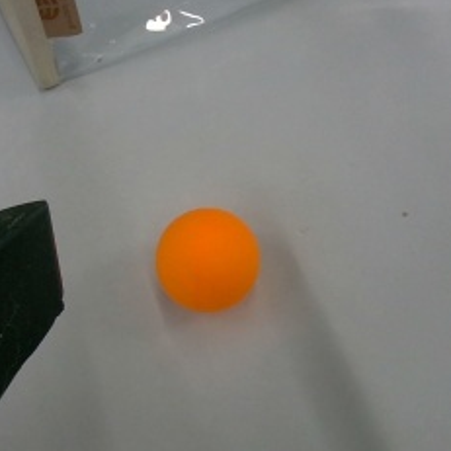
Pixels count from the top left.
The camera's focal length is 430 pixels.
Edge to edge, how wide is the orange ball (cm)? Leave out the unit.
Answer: 3.8
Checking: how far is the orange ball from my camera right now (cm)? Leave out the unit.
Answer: 15.0
